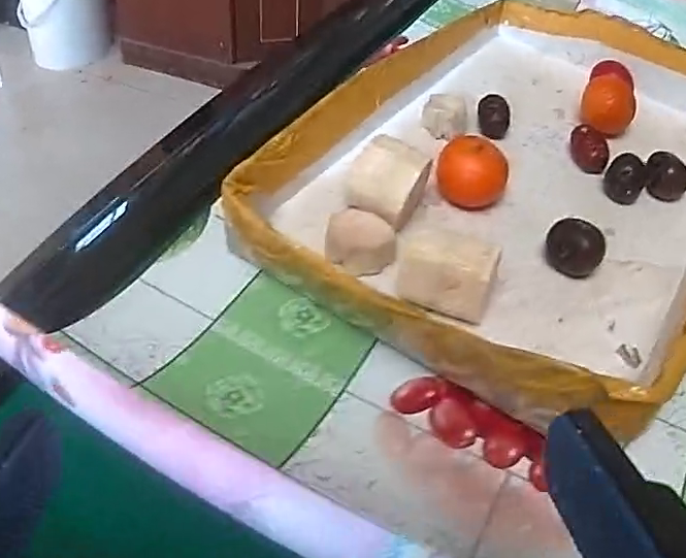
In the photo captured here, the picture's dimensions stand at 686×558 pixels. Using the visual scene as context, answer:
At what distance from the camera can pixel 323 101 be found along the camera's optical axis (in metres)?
0.289

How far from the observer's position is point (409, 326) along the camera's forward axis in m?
0.208

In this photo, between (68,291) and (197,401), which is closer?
(197,401)

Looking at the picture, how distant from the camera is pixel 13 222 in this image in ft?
4.286

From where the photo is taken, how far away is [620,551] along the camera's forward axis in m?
0.082

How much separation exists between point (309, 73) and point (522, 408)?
237mm

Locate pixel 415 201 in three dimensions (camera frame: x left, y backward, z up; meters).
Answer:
(-0.033, -0.284, 0.035)

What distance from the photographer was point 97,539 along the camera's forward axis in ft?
0.586

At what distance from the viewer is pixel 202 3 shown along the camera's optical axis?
151.8cm

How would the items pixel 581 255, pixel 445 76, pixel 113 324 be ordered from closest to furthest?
pixel 113 324
pixel 581 255
pixel 445 76

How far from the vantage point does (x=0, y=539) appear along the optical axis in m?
0.081

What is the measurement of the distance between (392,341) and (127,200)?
144 millimetres

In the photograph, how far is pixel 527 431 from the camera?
0.730 feet

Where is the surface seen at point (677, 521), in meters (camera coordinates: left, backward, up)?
(-0.048, -0.077, -0.035)

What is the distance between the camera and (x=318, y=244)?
0.905 ft

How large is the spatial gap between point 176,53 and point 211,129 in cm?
151.7

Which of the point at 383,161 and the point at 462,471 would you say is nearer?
the point at 462,471

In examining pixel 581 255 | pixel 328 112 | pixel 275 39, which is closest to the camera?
pixel 581 255

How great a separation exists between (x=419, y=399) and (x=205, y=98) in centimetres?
159.0

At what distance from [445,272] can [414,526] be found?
94 millimetres

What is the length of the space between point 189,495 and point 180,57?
5.560 feet

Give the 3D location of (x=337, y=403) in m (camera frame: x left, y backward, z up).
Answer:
(0.002, -0.226, -0.045)
